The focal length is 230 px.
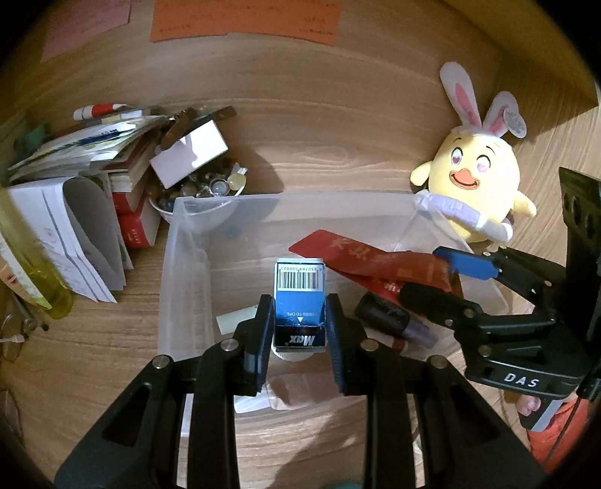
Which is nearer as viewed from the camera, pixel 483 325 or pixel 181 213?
pixel 483 325

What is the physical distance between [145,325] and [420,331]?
0.800 ft

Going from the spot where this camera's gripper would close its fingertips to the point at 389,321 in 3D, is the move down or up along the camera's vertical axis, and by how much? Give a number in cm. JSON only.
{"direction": "down", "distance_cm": 2.9}

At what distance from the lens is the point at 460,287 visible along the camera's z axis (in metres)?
0.135

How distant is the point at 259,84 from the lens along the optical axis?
0.215 m

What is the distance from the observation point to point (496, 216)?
0.231m

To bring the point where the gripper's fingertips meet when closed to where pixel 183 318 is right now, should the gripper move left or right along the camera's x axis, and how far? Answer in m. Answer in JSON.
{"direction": "left", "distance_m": 0.071}

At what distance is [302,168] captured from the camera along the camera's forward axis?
311mm

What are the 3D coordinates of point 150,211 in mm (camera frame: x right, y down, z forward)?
(-157, -33, 203)

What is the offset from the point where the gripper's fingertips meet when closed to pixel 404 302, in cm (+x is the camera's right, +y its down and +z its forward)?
(6.6, 0.3, 0.2)

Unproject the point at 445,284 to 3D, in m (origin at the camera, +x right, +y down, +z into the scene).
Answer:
(0.092, 0.026, 0.124)

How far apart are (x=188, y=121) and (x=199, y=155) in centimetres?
3.5

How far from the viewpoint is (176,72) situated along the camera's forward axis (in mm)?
174

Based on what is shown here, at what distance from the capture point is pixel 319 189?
341 millimetres

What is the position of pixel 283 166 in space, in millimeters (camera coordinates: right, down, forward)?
(-23, -103, 301)

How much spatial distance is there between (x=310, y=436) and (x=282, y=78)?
342mm

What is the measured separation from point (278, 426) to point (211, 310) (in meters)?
0.112

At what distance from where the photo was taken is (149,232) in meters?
0.200

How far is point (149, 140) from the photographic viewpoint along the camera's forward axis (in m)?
0.172

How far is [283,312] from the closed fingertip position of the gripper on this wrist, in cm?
1.6

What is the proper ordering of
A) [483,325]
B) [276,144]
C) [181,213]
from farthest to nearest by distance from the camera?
[276,144] → [181,213] → [483,325]

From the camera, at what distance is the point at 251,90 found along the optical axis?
0.218m

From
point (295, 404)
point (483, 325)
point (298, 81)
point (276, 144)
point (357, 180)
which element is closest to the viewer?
point (483, 325)

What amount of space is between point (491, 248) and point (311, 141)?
369 mm

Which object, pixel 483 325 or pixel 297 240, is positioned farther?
pixel 297 240

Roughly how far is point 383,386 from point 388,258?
0.121m
